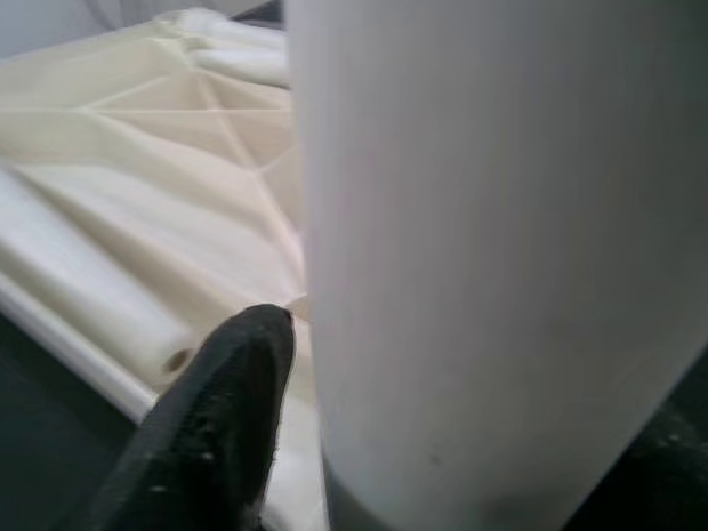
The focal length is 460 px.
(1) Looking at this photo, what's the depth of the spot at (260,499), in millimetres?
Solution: 69 millimetres
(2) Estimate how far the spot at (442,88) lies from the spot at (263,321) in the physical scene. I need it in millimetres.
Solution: 48 millimetres
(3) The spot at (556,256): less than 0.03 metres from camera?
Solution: no
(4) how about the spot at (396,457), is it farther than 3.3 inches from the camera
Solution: no
